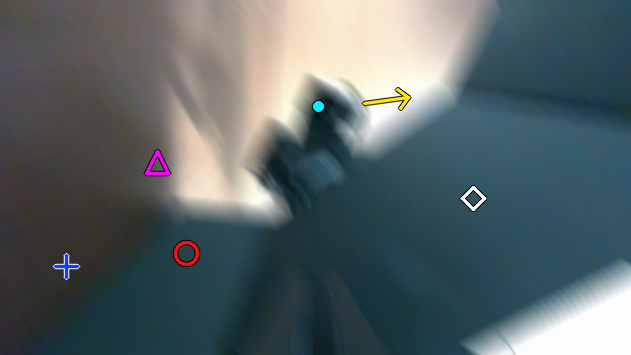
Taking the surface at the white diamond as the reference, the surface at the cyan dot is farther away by 209mm.
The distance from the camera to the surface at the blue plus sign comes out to 159mm.
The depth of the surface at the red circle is 205mm.
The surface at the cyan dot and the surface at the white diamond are 230mm apart.
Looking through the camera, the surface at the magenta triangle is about 247mm away.
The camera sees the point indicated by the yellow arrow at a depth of 932mm.
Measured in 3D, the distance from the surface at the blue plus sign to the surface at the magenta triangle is 104mm.
